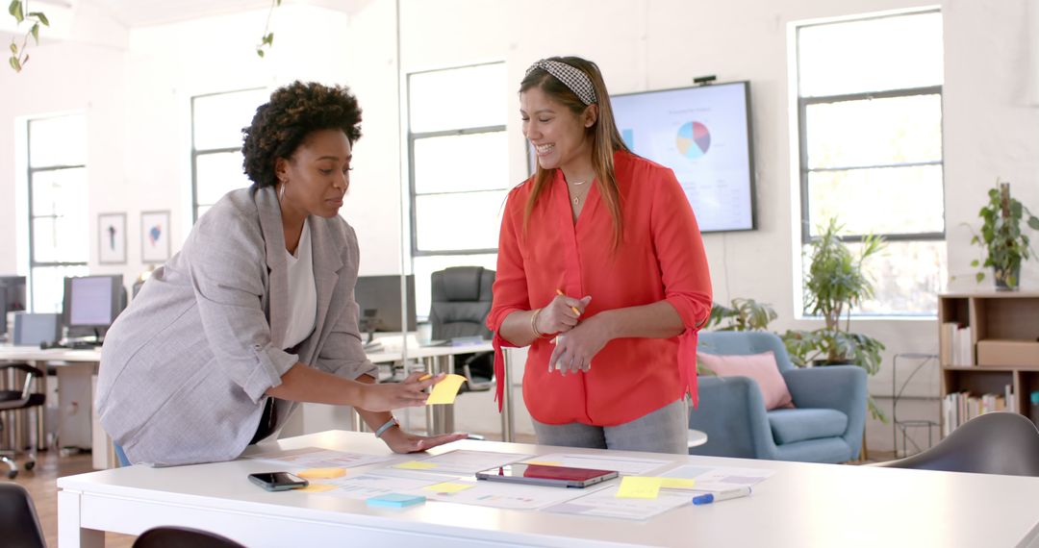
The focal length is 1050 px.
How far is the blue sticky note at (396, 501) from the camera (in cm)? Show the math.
Edges: (366, 500), (426, 500)
Physical span parallel to the image plane: about 9.1 cm
Span in pixels = 426 - 366 = 60 px
Distance from the camera = focal length * physical span / span in pixels = 1050 * 9.1 / 60 = 159.2 cm
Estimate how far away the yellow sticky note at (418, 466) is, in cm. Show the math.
Edges: (394, 465), (436, 465)
Physical span parallel to the image plane: about 8.1 cm
Span in pixels = 436 - 394 = 42 px
Distance from the camera = focal length * physical span / span in pixels = 1050 * 8.1 / 42 = 202.5 cm
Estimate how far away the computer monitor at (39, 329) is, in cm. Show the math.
Edges: (10, 328), (61, 328)
Physical span parallel to the image plane: about 37.3 cm
Span in pixels = 61 - 10 = 51 px
Distance from the camera = focal length * physical span / span in pixels = 1050 * 37.3 / 51 = 767.9 cm
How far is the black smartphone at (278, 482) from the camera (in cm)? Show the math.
Edges: (251, 481), (307, 481)
Physical span parallel to the image plane: about 9.7 cm
Span in pixels = 307 - 251 = 56 px
Distance from the camera = focal length * physical span / span in pixels = 1050 * 9.7 / 56 = 181.9 cm
